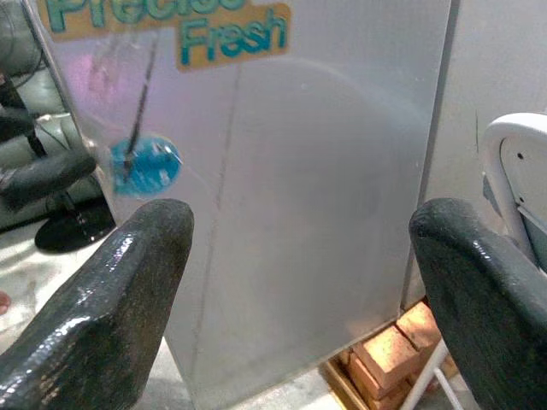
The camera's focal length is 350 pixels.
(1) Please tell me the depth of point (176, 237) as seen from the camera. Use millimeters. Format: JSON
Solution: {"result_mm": 87}
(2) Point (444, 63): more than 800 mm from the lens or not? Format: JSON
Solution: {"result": false}
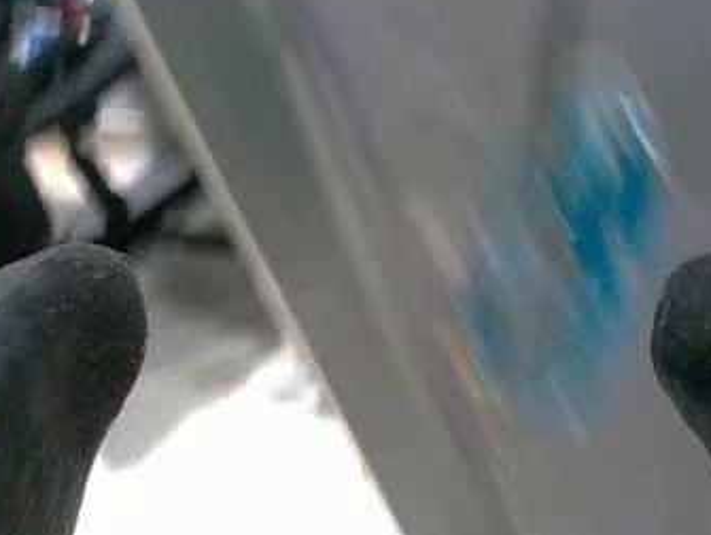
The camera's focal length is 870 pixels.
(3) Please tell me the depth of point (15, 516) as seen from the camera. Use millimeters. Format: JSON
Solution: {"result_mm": 72}
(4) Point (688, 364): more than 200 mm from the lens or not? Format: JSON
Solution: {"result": false}
